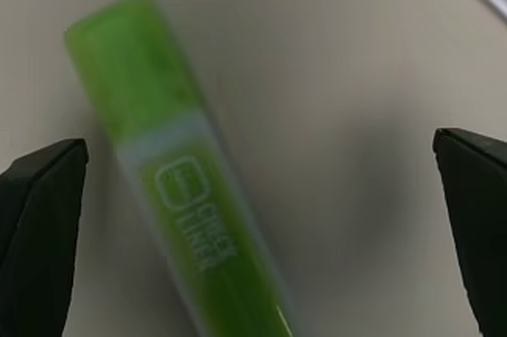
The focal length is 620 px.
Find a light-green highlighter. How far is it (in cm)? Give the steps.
Location: (184, 248)
Edge pixels: (152, 222), (237, 183)
Size in pixels = sqrt((237 - 152)^2 + (222 - 183)^2) = 94 px
Physical size: about 2.4 cm
Distance from the camera = focal length * physical size / size in pixels = 620 * 2.4 / 94 = 15.8 cm
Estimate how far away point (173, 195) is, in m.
0.16
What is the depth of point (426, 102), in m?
0.16
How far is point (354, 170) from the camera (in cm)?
16.2
